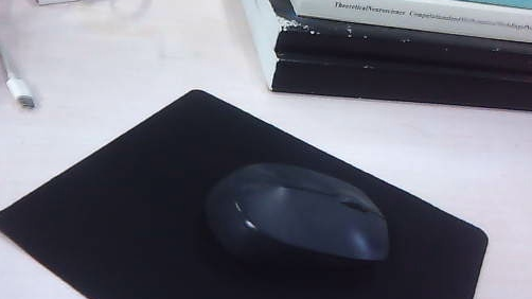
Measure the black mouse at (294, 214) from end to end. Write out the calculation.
Actual span ~ 9.3 cm
Edge pixels: (206, 213), (383, 216)
Apparent span = sqrt((383 - 206)**2 + (216 - 213)**2) = 177 px
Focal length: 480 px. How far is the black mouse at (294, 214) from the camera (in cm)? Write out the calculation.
Distance from the camera = focal length * actual span / apparent span = 480 * 9.3 / 177 = 25.2 cm
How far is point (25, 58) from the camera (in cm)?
36.1
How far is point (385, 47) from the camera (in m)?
0.380
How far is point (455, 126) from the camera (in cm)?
38.3
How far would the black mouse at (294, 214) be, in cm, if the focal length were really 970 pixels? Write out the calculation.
Distance from the camera = focal length * actual span / apparent span = 970 * 9.3 / 177 = 51.0 cm
